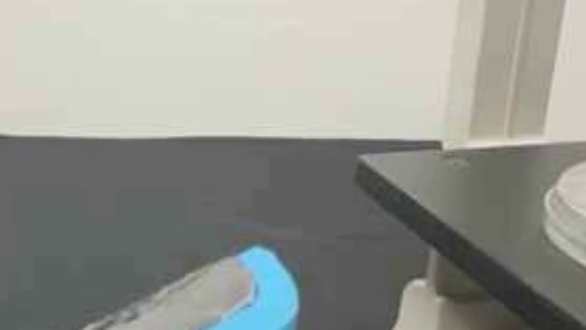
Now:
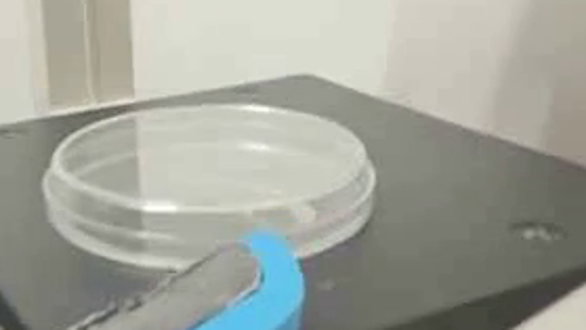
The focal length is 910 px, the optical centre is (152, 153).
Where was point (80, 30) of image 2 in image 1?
[509, 72]
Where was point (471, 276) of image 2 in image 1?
out of view
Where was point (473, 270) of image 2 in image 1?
out of view
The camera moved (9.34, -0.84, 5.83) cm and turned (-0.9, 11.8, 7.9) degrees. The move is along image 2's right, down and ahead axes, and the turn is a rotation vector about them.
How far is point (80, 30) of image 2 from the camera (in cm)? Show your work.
Same point in image 1: (509, 72)
Lens distortion: small
Corrected for the turn = (509, 72) rotated by (0.9, -11.8, -7.9) degrees = (293, 29)
Parallax in x = 293 - 80 = 213 px
Pixels from centre = 293 - 152 = 141 px
Depth = (focal length × move right - pixels from centre × move ahead) / parallax = (910 × 9.34 - 141 × 5.83) / 213 = (8499.4 - 822.03) / 213 = 7677.37 / 213 = 36.0 cm
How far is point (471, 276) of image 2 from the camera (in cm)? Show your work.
Same point in image 1: out of view, so can't triangulate
Depth ≈ 20.6 cm
